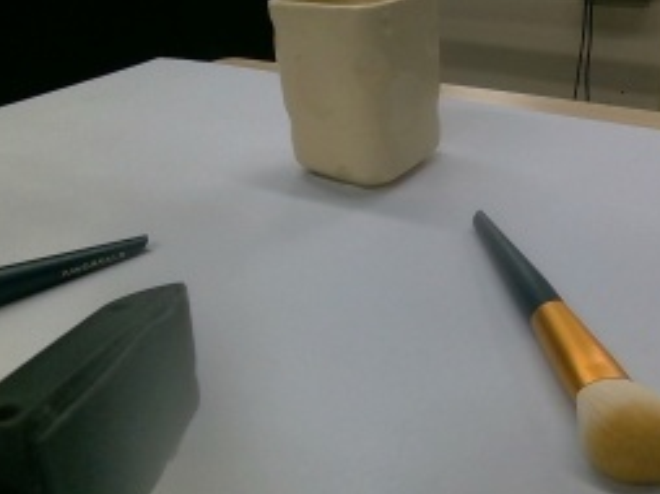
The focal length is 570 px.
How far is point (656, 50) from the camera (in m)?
1.371
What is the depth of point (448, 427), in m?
0.199
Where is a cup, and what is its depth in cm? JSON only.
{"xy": [359, 76], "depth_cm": 31.2}
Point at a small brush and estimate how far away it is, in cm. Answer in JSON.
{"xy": [567, 344], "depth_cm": 21.0}
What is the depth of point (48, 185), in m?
0.386
